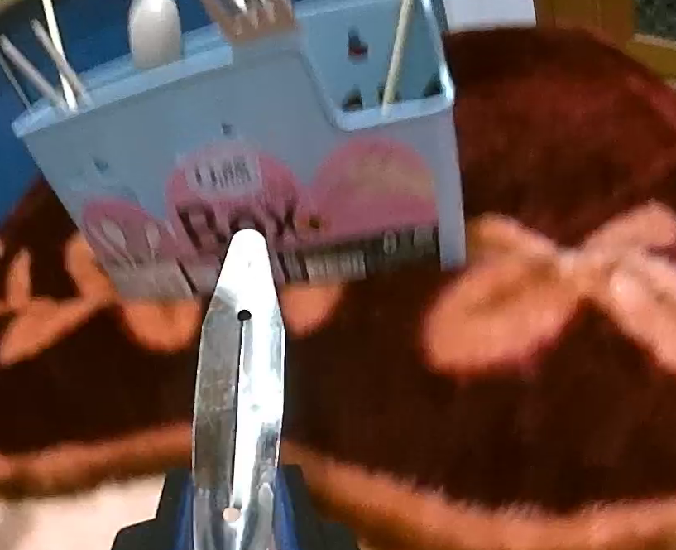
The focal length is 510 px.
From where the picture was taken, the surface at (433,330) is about 7.6 inches away.
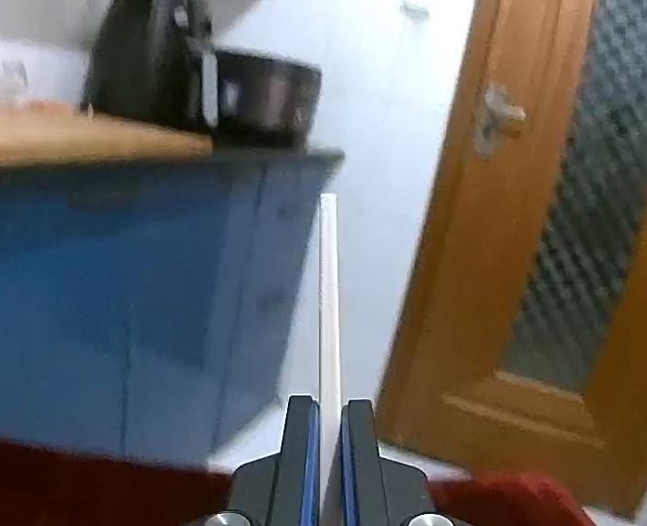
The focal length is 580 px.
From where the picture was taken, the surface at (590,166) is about 51.6 inches away.
